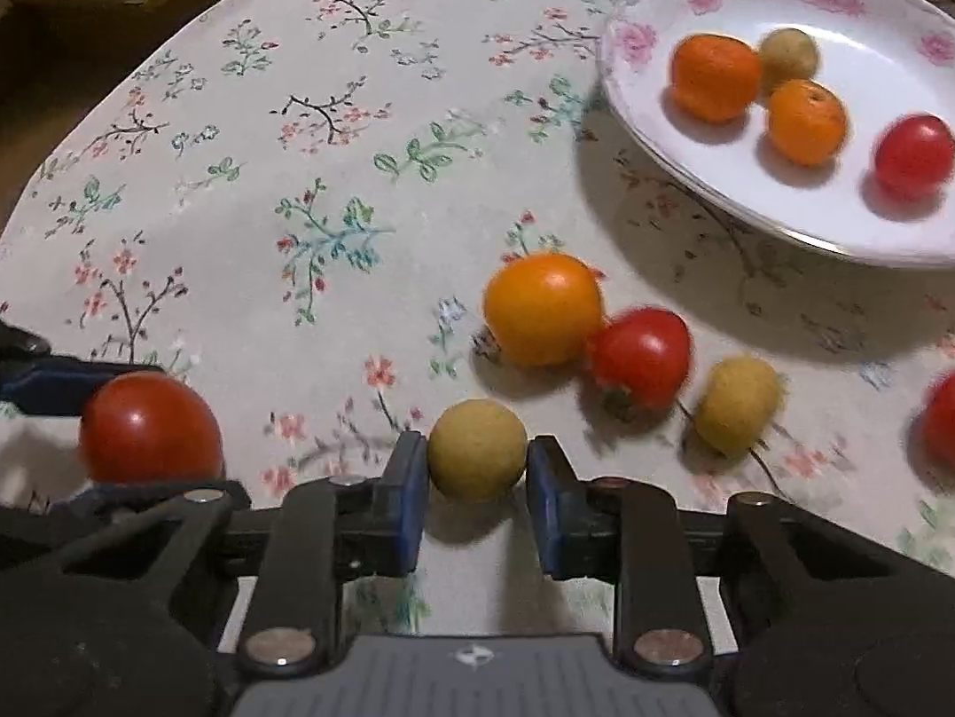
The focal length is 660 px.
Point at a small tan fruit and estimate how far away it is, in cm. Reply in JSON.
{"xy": [477, 449], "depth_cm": 13.6}
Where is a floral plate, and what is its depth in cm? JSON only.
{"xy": [903, 45], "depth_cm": 23.9}
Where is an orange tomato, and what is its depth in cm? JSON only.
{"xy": [541, 309], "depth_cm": 18.0}
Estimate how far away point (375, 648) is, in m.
0.057
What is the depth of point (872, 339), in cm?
18.5
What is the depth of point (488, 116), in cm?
26.3
